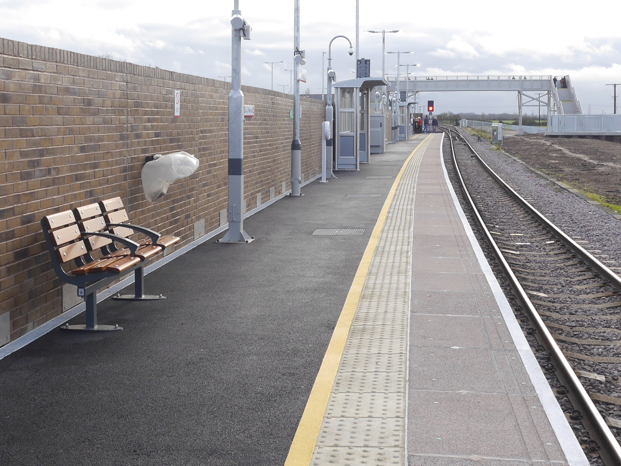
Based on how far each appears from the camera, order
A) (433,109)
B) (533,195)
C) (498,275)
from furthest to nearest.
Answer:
(433,109) → (533,195) → (498,275)

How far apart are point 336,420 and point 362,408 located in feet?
0.83

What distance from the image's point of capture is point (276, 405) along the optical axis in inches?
196

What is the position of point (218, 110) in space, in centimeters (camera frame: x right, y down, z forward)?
(-144, -192, 1231)

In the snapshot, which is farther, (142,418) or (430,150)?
(430,150)

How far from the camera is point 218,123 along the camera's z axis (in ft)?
40.4

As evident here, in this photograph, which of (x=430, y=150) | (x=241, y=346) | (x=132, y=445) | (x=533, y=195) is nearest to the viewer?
(x=132, y=445)

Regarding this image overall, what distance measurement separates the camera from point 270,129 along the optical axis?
16553 millimetres

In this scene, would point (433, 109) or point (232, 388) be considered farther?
point (433, 109)

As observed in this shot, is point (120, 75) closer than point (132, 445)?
No

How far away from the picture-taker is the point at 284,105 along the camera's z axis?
18251 millimetres

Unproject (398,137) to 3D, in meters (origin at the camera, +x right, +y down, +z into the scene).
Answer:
(7.61, -8.29, 69.05)

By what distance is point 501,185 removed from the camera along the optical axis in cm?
2358

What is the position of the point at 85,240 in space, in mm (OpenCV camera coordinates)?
(-1917, 59, 6708)

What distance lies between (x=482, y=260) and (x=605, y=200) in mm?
12728

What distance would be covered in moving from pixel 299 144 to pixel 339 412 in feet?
45.8

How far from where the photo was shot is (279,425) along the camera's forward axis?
4.68m

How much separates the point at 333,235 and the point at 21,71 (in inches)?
266

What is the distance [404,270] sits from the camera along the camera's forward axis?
30.5 feet

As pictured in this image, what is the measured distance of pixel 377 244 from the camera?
1119cm

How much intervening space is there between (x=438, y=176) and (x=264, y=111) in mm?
10429

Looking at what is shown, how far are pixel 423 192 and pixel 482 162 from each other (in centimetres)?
1600

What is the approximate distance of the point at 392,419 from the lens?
4759 mm
